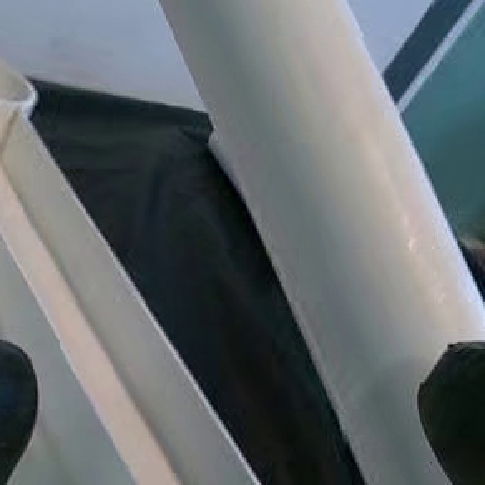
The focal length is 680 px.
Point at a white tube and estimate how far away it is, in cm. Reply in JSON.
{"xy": [334, 183], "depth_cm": 12.2}
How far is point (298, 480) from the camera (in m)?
0.298
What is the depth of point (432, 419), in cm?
9.9
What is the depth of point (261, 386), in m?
0.340
